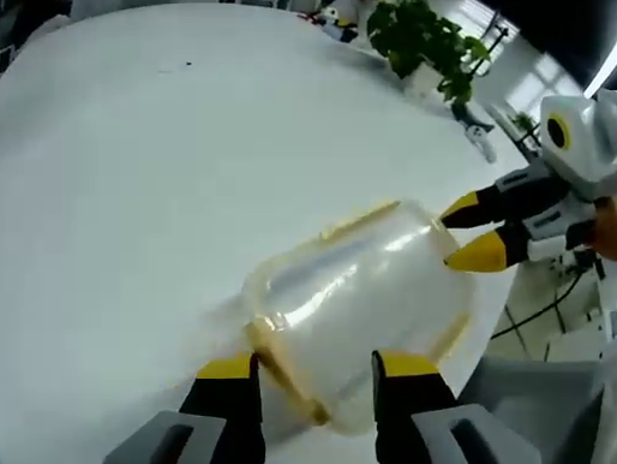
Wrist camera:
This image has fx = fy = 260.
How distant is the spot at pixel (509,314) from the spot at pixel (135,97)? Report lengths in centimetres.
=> Roughly 247.3 centimetres.
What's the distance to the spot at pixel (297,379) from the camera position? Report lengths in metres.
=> Roughly 0.104 metres.
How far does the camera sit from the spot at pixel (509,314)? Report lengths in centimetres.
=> Roughly 155.9 centimetres.
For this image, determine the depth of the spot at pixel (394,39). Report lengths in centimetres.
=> Roughly 49.5 centimetres.
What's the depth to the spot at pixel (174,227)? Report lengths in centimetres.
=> Roughly 19.2 centimetres.
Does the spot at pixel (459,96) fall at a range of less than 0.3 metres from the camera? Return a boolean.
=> False
